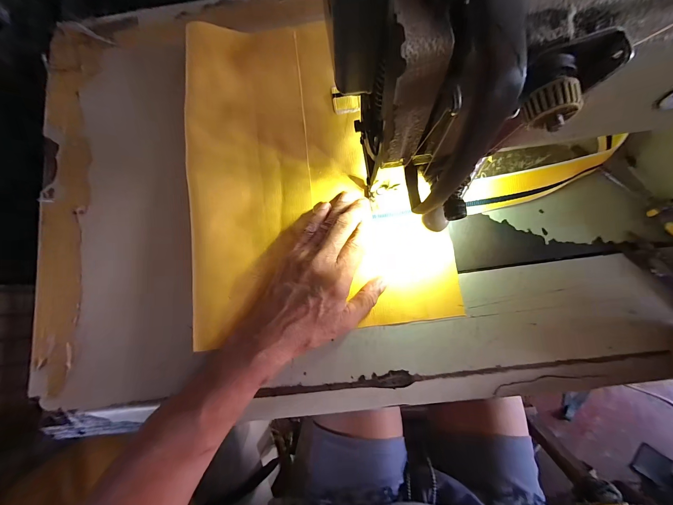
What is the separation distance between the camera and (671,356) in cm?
25.3

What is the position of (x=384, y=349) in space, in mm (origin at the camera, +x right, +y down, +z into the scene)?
(46, 94, 273)

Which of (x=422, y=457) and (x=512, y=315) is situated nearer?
(x=512, y=315)

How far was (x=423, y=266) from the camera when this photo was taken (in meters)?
0.29

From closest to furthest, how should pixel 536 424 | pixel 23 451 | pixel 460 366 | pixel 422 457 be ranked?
pixel 460 366, pixel 422 457, pixel 23 451, pixel 536 424

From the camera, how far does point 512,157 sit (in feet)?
0.99

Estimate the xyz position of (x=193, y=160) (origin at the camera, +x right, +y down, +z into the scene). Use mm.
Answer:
(-154, -99, 304)

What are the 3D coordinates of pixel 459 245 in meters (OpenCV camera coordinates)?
(0.124, -0.007, 0.285)

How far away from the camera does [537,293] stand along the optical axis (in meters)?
0.27

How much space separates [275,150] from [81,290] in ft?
0.85

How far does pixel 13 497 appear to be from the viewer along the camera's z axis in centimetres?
61.8

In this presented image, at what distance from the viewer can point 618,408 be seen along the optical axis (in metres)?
0.88

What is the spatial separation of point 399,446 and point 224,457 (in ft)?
1.46

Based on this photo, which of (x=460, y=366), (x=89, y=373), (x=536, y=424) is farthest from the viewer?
(x=536, y=424)

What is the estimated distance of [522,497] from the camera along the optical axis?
0.36 m

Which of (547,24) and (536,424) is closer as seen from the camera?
(547,24)

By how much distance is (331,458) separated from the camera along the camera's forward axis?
386 mm

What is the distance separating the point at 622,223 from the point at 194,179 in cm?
43.3

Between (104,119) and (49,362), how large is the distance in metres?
0.28

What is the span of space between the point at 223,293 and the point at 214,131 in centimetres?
18.2

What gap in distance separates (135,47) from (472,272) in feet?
1.62

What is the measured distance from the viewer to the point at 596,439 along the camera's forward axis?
36.92 inches
